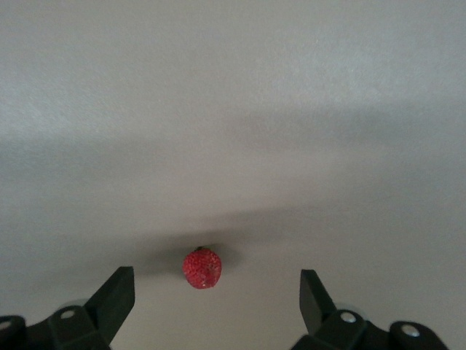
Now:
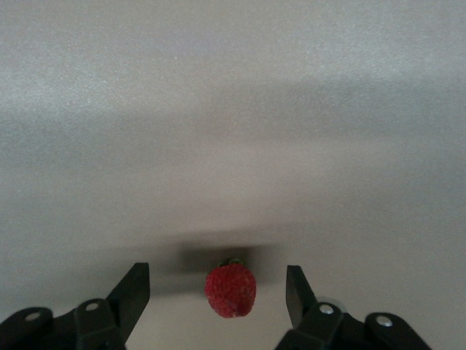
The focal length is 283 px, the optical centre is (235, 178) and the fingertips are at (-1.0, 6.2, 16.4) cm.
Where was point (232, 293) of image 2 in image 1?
[202, 268]
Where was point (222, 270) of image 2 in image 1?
[195, 253]
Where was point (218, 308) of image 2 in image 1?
[192, 280]
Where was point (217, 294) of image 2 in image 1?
[191, 270]
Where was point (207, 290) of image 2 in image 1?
[184, 267]
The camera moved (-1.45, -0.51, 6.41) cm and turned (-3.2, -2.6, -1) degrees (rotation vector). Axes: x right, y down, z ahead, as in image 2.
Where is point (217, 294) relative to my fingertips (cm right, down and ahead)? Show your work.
In image 1: (191, 270)
Lens distortion: small
With the camera's turn undone = (191, 270) rotated by (3.2, 2.6, 1) degrees = (203, 252)
Parallax in y = 252 - 294 = -42 px
Pixels from centre = 252 - 178 = 74 px
Depth = (focal length × move down - pixels from centre × move ahead) / parallax = (283 × (-0.51) - 74 × 6.41) / (-42) = (-144.33 - 474.34) / (-42) = -618.67 / (-42) = 14.7 cm
Right of the camera = (x - centre x) × depth / focal length = (217 - 235) × 14.7 / 283 = -0.9 cm
Down from the camera = (y - centre y) × depth / focal length = (294 - 178) × 14.7 / 283 = 6.0 cm
From the fingertips = (right, down, depth) - fingertips = (-0.9, 6.0, 14.7) - (-1.0, 6.2, 16.4) = (0.1, -0.2, -1.7) cm
Is that point where the fingertips would close? yes
